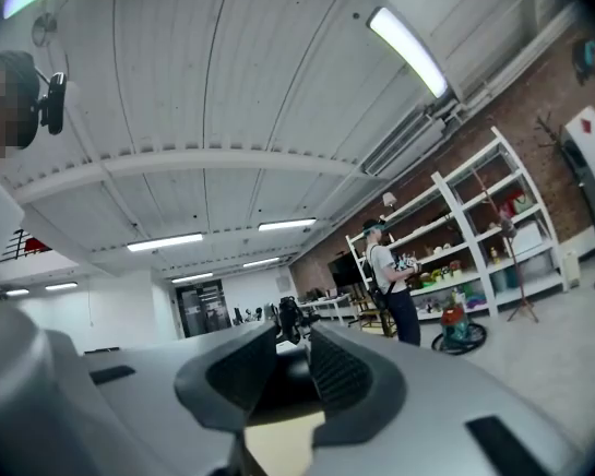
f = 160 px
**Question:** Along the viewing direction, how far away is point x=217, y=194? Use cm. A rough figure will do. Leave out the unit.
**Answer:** 226

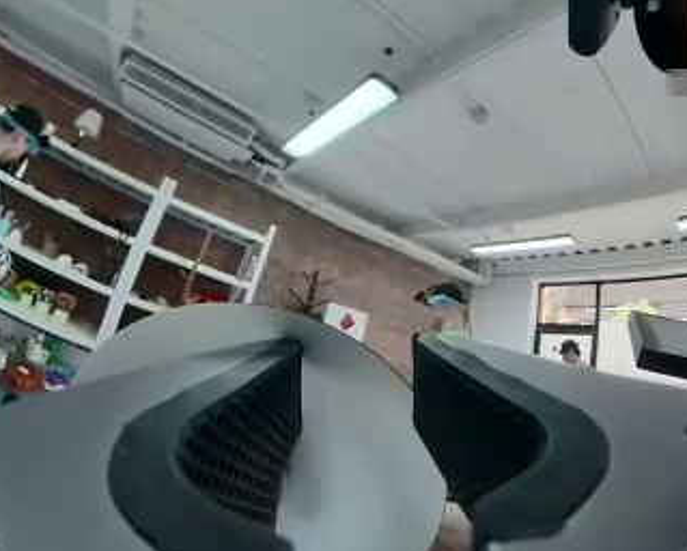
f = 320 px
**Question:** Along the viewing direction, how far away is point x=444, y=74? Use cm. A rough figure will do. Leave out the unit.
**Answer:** 144

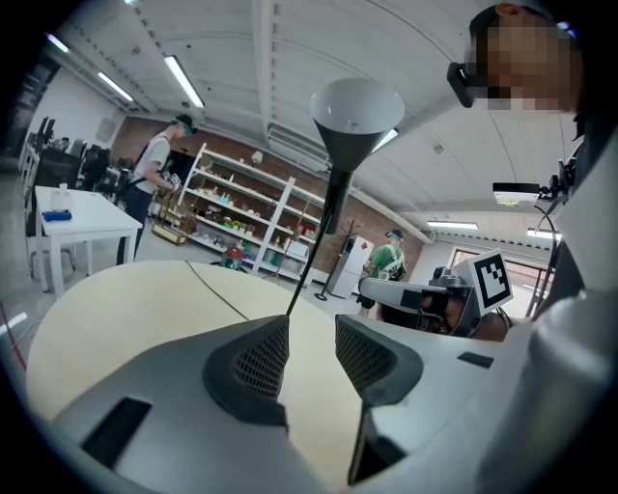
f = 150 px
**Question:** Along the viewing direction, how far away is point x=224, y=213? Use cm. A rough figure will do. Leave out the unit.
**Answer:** 296

